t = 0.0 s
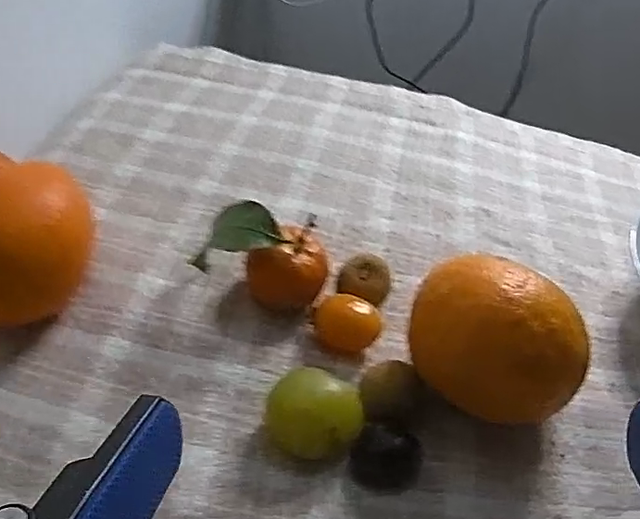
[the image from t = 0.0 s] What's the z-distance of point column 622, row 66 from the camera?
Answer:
~62.8 centimeters
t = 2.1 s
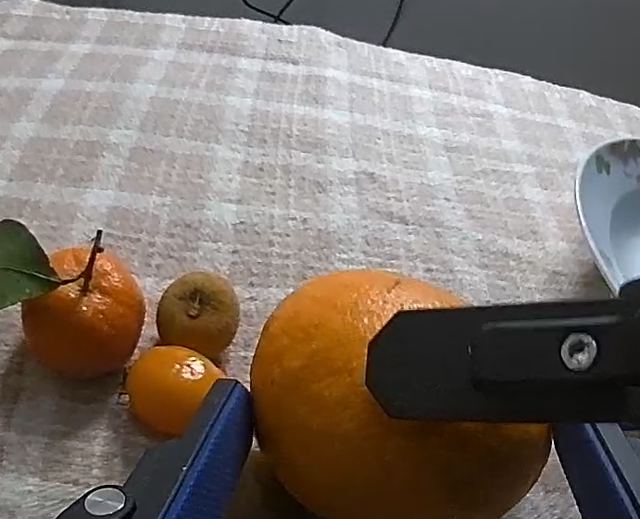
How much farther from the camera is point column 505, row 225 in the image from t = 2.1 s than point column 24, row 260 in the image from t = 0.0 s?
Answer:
4.3 centimeters
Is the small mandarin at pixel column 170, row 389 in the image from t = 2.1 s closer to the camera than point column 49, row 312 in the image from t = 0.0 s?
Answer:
yep
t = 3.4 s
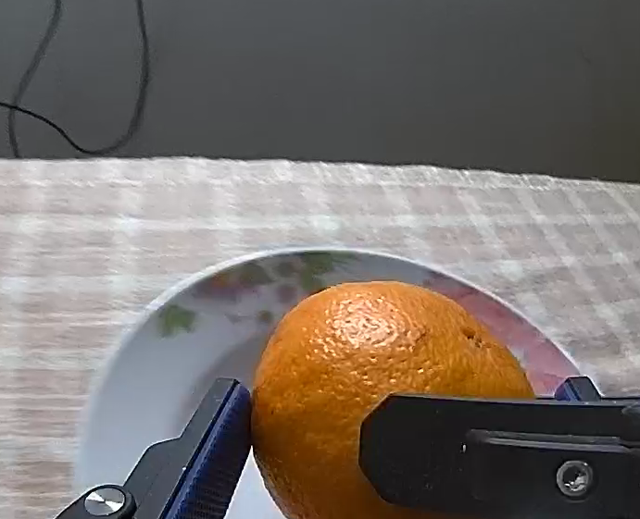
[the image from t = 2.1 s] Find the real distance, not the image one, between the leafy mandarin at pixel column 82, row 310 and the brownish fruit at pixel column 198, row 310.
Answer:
~3.4 centimeters
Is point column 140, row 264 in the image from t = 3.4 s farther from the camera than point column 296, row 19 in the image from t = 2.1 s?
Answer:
nope
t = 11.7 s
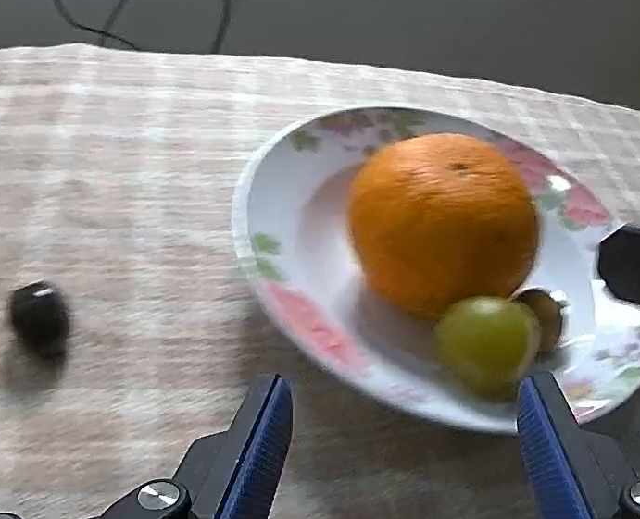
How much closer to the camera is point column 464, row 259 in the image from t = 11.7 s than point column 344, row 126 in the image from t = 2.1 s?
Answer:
8.7 centimeters
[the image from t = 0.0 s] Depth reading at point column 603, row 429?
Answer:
~22.0 centimeters
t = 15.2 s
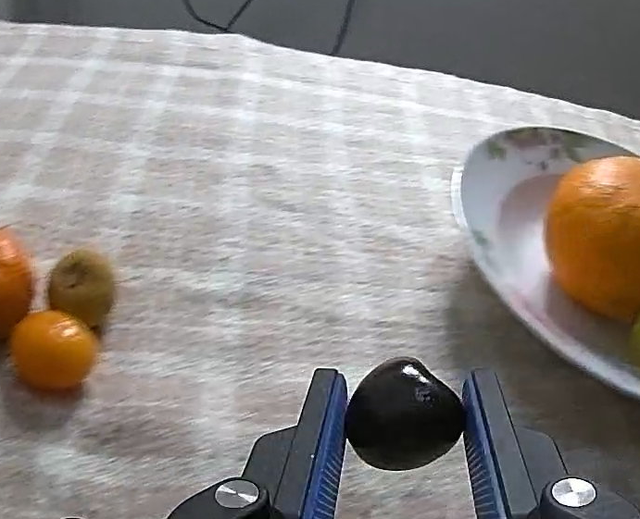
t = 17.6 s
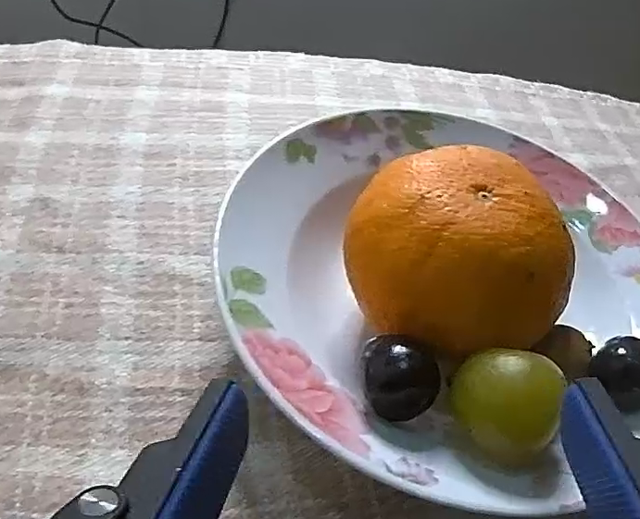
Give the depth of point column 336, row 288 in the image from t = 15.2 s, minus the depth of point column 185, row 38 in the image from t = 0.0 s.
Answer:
-34.4 centimeters
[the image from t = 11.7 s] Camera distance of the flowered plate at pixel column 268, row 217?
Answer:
~21.5 centimeters
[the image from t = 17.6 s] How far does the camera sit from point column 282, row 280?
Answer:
~18.5 centimeters
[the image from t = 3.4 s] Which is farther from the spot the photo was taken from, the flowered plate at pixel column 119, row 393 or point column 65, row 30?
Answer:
point column 65, row 30
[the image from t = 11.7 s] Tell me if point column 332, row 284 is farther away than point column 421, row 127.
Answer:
nope
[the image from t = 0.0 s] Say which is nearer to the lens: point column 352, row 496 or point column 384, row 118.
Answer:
point column 352, row 496
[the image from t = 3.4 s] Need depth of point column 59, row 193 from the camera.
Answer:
~26.7 centimeters
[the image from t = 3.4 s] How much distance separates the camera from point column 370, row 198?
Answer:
~31.7 centimeters
